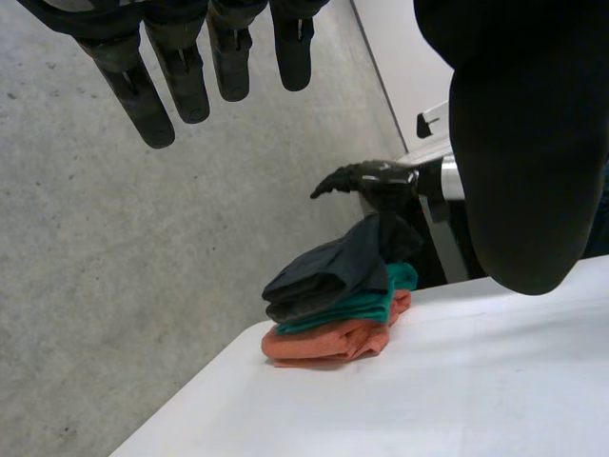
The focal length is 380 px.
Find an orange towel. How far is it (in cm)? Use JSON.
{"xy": [339, 342], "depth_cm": 52.4}
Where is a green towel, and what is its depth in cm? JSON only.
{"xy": [364, 305], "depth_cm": 54.9}
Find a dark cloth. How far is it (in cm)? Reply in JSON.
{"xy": [345, 266], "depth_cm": 53.0}
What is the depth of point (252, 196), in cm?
107.3
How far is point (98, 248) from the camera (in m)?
0.664
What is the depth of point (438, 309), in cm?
59.8
